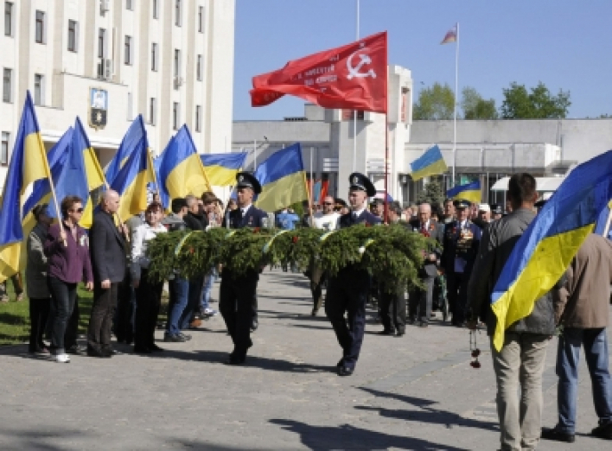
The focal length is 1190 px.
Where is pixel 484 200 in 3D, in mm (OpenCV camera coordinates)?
(11047, -1578, 73375)

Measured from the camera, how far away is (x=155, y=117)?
212ft

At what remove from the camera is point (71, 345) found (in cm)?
1362

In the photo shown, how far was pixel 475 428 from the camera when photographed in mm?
9602

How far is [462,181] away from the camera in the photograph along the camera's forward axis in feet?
235

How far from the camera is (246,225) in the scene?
1416 cm

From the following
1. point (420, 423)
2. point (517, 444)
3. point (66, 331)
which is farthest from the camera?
point (66, 331)

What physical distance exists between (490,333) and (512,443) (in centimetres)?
76

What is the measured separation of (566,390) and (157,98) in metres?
57.1

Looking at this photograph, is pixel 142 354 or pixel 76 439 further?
pixel 142 354

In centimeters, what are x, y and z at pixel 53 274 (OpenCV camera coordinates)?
(-272, 52, 1273)

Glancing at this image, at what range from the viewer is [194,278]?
519 inches

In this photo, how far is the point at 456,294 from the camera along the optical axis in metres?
19.3

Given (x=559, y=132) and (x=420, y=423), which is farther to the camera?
(x=559, y=132)

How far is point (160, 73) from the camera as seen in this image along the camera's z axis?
211 feet

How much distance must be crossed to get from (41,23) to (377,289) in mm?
40291

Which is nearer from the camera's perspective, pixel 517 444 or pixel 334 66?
pixel 517 444

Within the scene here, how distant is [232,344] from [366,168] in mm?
59070

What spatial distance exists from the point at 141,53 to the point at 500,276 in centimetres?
5623

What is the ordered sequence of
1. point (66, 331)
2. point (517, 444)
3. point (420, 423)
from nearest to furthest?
point (517, 444) < point (420, 423) < point (66, 331)

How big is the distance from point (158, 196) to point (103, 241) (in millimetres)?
6161

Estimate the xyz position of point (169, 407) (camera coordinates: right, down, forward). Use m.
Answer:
(-1.16, 1.54, 10.06)

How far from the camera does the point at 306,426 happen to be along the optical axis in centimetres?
941
